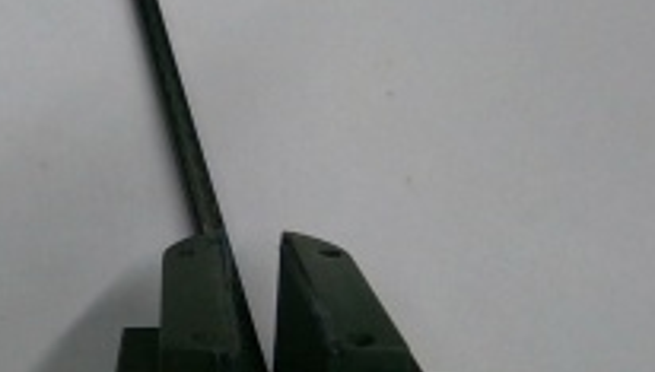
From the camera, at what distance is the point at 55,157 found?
0.121 metres

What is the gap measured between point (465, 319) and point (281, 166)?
0.144 ft

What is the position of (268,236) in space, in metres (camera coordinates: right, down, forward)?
(-0.011, 0.009, 0.126)

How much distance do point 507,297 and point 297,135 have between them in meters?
0.050

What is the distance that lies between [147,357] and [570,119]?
11.6 cm

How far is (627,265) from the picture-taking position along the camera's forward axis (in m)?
0.147

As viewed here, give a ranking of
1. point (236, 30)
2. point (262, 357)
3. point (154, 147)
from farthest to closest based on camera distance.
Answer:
point (236, 30)
point (154, 147)
point (262, 357)

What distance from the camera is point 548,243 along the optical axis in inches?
5.69

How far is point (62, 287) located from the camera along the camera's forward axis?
10.9 cm

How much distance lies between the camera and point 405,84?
0.155 metres

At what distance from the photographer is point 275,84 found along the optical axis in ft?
0.476

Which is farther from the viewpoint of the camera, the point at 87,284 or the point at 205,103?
the point at 205,103

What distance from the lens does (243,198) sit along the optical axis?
0.422 feet

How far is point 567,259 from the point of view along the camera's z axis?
14.4 centimetres

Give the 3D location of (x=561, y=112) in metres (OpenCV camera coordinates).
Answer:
(0.049, -0.015, 0.164)

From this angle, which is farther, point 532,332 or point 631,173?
point 631,173

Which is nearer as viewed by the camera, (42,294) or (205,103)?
(42,294)

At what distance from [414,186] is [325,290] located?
61 millimetres

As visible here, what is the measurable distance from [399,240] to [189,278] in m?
0.058

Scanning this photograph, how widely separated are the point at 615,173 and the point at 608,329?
3.7 centimetres

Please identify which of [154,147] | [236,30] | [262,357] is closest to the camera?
[262,357]

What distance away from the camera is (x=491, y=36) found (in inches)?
6.72

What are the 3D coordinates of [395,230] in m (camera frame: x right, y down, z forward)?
(0.012, 0.009, 0.135)
